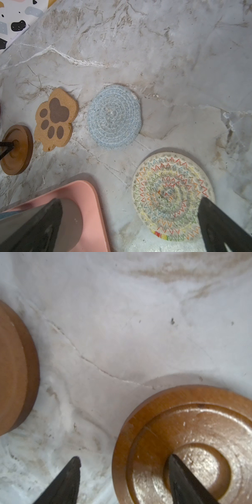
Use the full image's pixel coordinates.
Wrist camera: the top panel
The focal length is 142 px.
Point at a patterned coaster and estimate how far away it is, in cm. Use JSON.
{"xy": [169, 194], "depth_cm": 19.1}
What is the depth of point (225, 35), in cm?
19.5
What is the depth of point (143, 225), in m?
0.204
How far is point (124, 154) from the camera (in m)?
0.231
